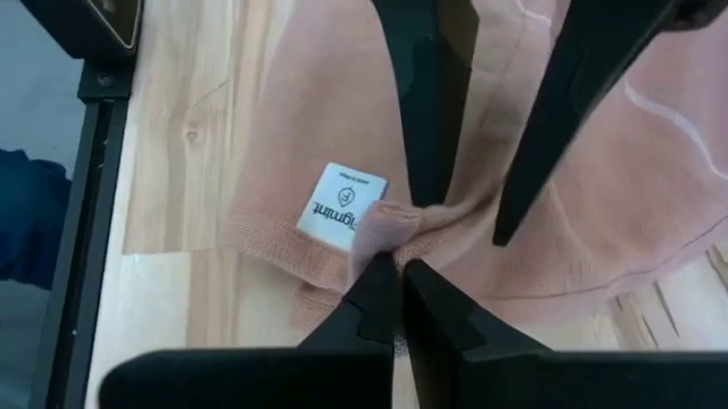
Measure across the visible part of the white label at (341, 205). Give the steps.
Physical size ≈ 3.9 cm
Edge pixels: (324, 241), (358, 171)
Apparent size = sqrt((358 - 324)^2 + (241 - 171)^2) = 78 px
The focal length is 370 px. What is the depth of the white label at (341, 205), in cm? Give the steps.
Depth = focal length * physical size / apparent size = 370 * 3.9 / 78 = 18.5 cm
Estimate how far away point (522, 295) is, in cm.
16.9
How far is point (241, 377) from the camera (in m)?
0.035
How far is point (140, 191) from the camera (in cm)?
17.5
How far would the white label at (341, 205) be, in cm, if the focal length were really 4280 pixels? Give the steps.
Depth = focal length * physical size / apparent size = 4280 * 3.9 / 78 = 214.0 cm
